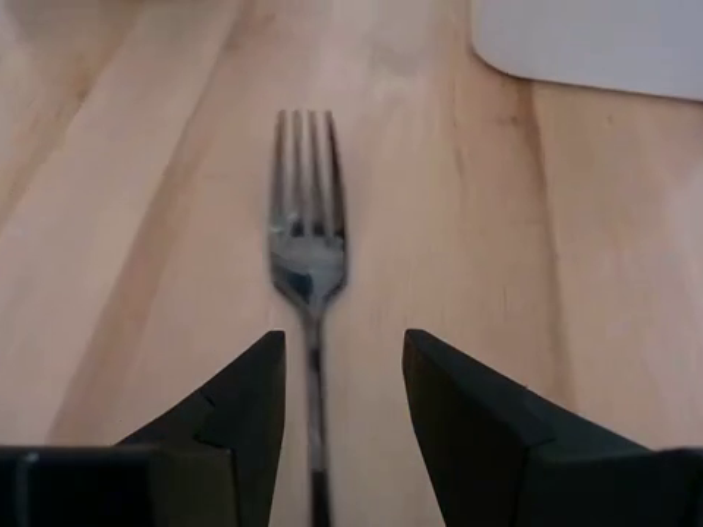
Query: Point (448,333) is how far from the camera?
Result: 14.5 centimeters
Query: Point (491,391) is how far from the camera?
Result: 7.6 centimeters
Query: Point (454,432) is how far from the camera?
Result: 8.0 centimeters
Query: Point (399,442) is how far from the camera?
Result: 12.6 centimeters
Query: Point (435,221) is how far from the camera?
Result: 16.7 centimeters
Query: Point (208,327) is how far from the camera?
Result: 13.7 centimeters
